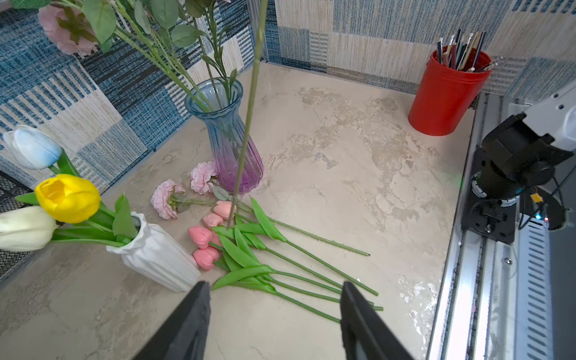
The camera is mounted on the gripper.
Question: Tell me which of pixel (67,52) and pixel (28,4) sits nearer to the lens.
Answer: Pixel (28,4).

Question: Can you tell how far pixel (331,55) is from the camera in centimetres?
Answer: Roughly 77 centimetres.

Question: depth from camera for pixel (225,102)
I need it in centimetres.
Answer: Roughly 41 centimetres.

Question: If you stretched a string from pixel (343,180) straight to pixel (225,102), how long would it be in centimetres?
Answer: Roughly 29 centimetres.

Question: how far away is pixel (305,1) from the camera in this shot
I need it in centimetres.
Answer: Roughly 69 centimetres.

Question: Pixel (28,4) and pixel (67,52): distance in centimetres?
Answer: Roughly 15 centimetres.

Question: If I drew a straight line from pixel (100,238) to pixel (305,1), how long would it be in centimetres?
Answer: Roughly 79 centimetres.

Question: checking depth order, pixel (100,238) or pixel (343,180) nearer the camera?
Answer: Pixel (100,238).

